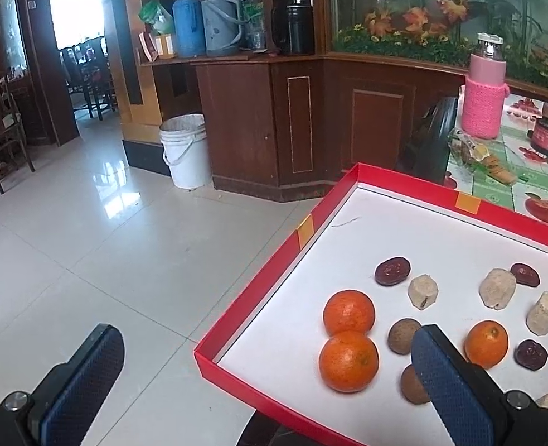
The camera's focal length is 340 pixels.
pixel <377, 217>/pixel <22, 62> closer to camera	pixel <377, 217>
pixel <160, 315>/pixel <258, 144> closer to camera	pixel <160, 315>
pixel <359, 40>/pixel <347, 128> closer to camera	pixel <359, 40>
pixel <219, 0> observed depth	128 cm
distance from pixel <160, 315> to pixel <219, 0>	135 cm
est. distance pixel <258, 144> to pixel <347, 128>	42 cm
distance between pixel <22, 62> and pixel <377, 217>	406 cm
